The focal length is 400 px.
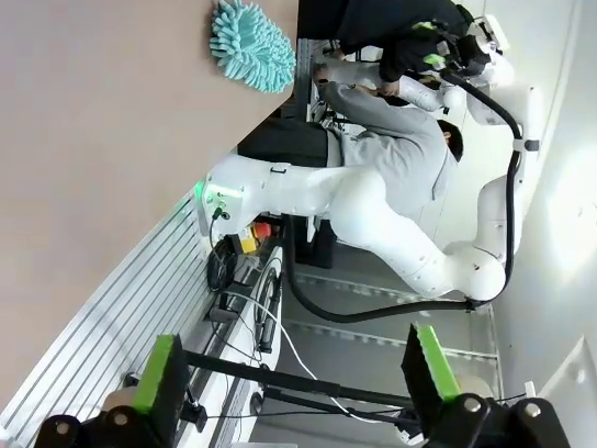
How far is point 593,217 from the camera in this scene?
7.213 feet

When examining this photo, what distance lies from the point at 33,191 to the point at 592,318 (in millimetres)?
2787

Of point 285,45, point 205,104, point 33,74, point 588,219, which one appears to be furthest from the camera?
point 588,219

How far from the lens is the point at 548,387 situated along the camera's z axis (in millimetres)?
2294

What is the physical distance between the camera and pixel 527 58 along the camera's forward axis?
2680 millimetres

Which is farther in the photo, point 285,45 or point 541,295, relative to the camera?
point 541,295

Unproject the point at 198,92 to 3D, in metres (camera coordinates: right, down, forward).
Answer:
(-0.127, -0.167, 0.475)

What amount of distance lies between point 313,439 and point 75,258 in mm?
2232

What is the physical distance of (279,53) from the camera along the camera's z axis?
2.071 feet

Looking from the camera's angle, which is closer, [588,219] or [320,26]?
[320,26]

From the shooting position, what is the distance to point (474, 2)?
100.41 inches

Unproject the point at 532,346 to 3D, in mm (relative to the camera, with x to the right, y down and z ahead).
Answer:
(1857, 951, 2665)

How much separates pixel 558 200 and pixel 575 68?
1115mm

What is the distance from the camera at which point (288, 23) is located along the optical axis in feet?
2.524

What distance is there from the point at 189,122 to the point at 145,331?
43.2cm

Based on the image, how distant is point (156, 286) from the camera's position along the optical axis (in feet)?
2.384

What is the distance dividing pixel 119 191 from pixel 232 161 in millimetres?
513

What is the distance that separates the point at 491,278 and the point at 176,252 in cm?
70.0

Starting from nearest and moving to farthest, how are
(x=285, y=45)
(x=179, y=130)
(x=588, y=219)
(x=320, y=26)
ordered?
(x=179, y=130), (x=285, y=45), (x=320, y=26), (x=588, y=219)

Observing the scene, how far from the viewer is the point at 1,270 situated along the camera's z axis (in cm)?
22.3

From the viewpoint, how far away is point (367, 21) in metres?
1.180

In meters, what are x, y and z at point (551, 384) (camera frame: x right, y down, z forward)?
(1.801, 1.122, 2.258)

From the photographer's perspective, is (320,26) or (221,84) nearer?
(221,84)
